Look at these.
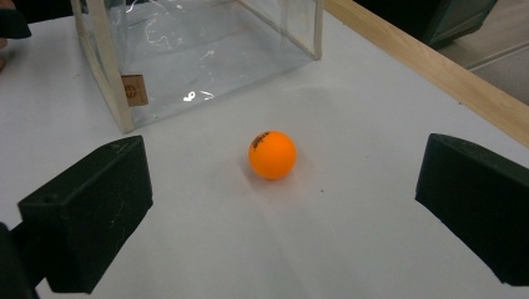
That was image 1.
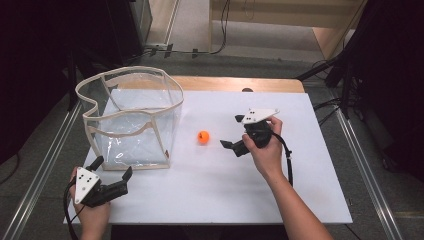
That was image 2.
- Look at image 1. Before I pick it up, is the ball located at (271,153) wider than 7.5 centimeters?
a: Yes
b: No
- b
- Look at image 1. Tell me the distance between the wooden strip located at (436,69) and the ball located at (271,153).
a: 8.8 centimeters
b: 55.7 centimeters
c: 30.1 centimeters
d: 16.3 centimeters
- c
